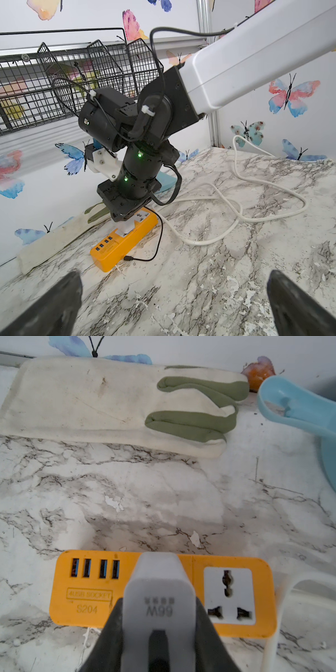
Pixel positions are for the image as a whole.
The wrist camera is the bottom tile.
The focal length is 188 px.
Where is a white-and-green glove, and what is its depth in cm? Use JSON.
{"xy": [86, 402], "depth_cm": 20.4}
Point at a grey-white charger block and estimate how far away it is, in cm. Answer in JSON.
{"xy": [159, 586], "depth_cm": 7.4}
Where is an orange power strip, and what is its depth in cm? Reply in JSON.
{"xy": [86, 598], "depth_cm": 13.4}
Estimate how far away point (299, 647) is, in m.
0.15
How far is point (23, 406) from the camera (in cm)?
20.6
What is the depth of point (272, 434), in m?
0.19
